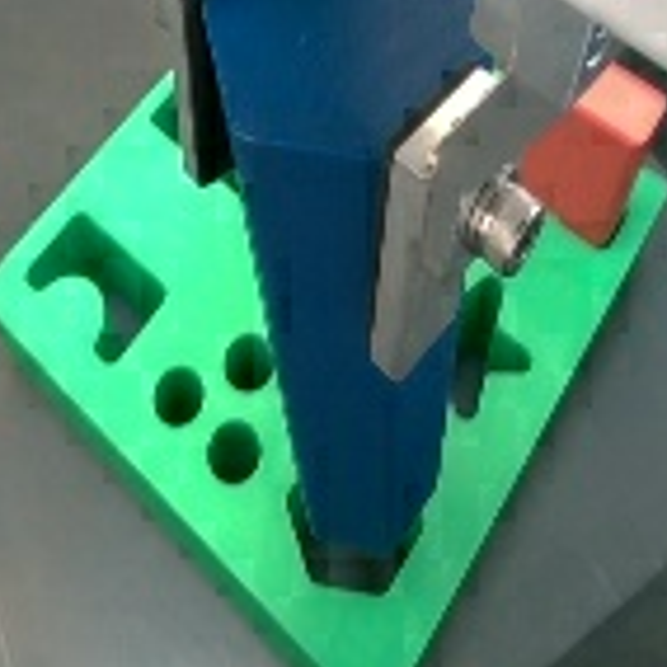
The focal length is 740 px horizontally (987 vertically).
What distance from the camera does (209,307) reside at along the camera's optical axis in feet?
1.06

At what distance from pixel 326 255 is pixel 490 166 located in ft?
0.11

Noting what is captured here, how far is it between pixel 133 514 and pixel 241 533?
8.1cm

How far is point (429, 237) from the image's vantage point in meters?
0.11

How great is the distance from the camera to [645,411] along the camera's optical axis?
361 mm

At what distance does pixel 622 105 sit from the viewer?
11.85 inches

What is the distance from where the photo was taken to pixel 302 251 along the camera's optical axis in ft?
0.43

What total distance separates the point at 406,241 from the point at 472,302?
229mm

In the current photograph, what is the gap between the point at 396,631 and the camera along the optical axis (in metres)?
0.27

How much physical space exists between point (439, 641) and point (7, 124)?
33.6cm

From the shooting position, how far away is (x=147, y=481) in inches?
11.50

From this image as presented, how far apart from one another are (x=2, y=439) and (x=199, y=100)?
262 mm

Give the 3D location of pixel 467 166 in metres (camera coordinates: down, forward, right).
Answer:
(-0.018, 0.107, 0.019)

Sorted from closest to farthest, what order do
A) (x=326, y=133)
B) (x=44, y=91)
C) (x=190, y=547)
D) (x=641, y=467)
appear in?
(x=326, y=133) → (x=190, y=547) → (x=641, y=467) → (x=44, y=91)

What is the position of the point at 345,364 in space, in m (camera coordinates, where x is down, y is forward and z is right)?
(0.005, 0.155, 0.002)

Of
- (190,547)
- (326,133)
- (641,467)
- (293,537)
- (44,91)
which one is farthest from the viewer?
(44,91)

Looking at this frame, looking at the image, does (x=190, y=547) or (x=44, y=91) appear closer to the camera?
(x=190, y=547)

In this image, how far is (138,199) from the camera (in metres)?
0.35

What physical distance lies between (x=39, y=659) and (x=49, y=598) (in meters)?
0.02

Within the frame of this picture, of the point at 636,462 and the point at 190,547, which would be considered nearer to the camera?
the point at 190,547

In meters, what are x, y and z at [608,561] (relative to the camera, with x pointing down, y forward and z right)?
(0.076, 0.331, 0.121)

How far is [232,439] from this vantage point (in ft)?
1.02

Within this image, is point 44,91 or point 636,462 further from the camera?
point 44,91
